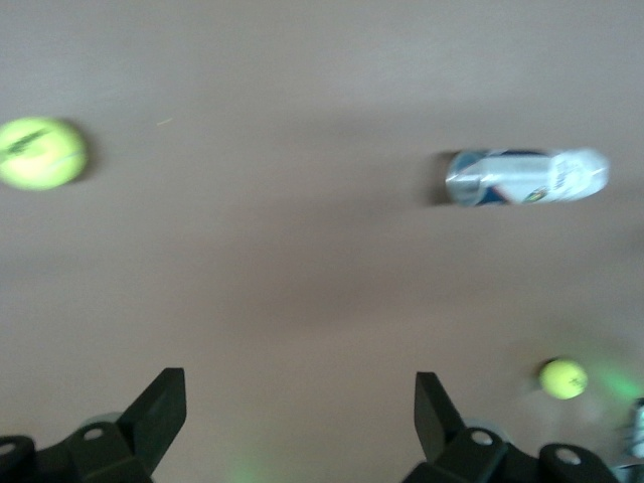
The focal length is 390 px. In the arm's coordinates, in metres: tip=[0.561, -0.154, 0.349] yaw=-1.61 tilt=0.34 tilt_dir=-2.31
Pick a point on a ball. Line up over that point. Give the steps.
Ball: at (43, 155)
Spot straight below the gripper: (241, 214)
Gap right in the picture: about -0.184 m
Gap up in the picture: about 0.085 m
Picture right, in the arm's axes = (cos(yaw), sin(yaw)) = (cos(-1.61), sin(-1.61)) = (-0.039, -0.999)
Picture up, in the arm's axes = (-sin(yaw), cos(yaw)) = (0.999, -0.039)
Move = gap right * picture right + gap up * picture up = -0.184 * (-0.039, -0.999) + 0.085 * (0.999, -0.039) = (0.092, 0.181) m
Target = tip + move = (0.561, -0.154) + (0.092, 0.181) = (0.653, 0.027) m
Distance to move = sqrt(0.092^2 + 0.181^2) = 0.203 m
Lined up already (within 0.02 m)? 0.203 >= 0.02, so no
